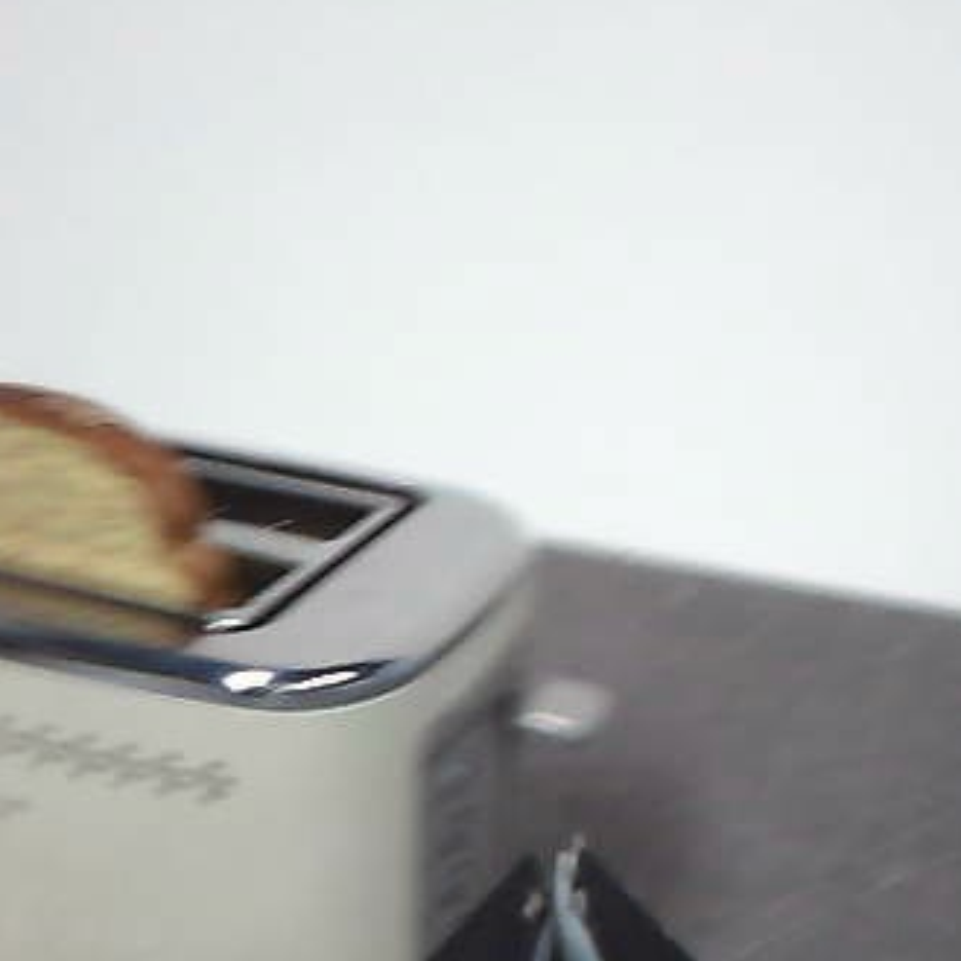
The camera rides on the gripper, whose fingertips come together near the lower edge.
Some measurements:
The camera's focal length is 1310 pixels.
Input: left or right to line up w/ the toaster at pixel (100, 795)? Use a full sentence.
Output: Relative to the gripper, the toaster at pixel (100, 795) is on the left.
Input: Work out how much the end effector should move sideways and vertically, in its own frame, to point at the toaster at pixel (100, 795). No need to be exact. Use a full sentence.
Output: To center the toaster at pixel (100, 795) on the tool axis, the gripper moves 13 centimetres left and 11 centimetres down.
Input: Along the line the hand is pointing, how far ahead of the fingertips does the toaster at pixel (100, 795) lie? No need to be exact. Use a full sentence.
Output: Counting only the direction the gripper points, the toaster at pixel (100, 795) is ahead of the jaw tips by 23 centimetres.
